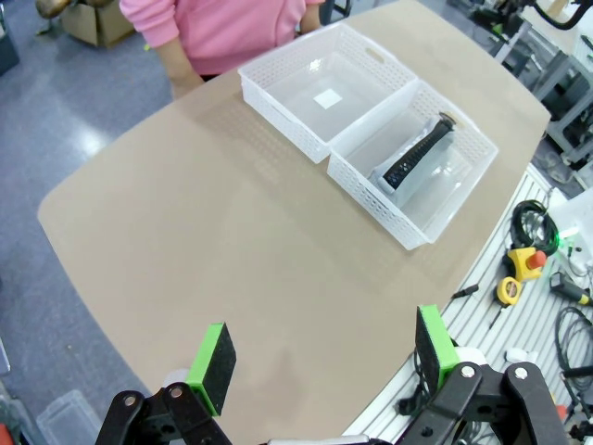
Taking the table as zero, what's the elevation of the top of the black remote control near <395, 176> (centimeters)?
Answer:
9.7
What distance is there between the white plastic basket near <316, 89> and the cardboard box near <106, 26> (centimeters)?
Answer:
188.4
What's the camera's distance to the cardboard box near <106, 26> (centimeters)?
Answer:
161.2
